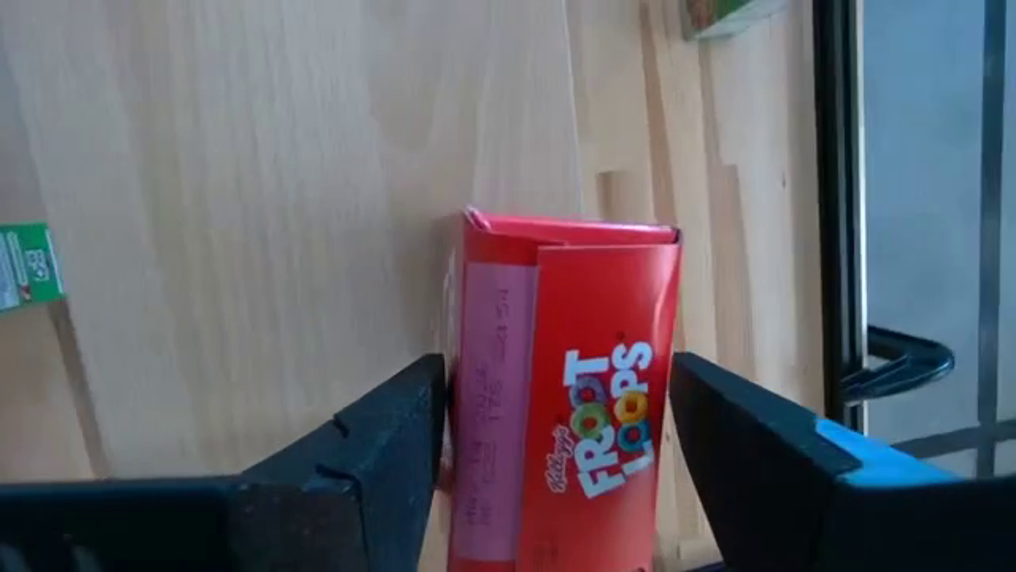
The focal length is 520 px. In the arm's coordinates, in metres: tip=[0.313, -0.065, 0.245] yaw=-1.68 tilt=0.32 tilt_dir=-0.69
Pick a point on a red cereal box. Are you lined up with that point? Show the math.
Red cereal box: at (564, 399)
Where the gripper would land: (567, 375)
Offset right in the image ≈ -0.005 m
Offset up in the image ≈ 0.000 m
Image right, in the arm's axes = (cos(yaw), sin(yaw)) = (cos(-1.68), sin(-1.68)) = (-0.109, -0.994)
Image up, in the arm's axes = (-sin(yaw), cos(yaw)) = (0.994, -0.109)
Move = offset right * image right + offset up * image up = -0.005 * (-0.109, -0.994) + 0.000 * (0.994, -0.109) = (0.001, 0.005) m
New position = tip + move = (0.313, -0.065) + (0.001, 0.005) = (0.314, -0.060) m
Length of the move = sqrt(0.001^2 + 0.005^2) = 0.005 m
Lined up (within 0.02 m)? 0.005 < 0.02, so yes
